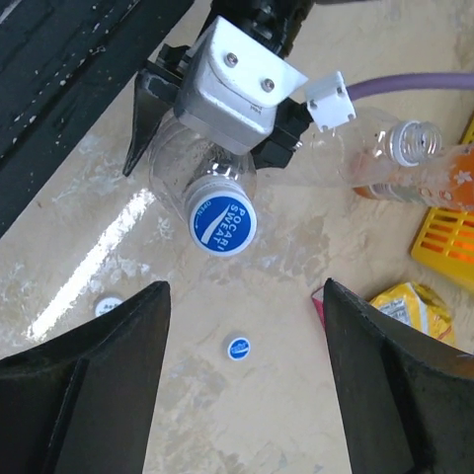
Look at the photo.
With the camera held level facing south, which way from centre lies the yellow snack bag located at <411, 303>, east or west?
West
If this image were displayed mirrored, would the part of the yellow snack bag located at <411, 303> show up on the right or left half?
Left
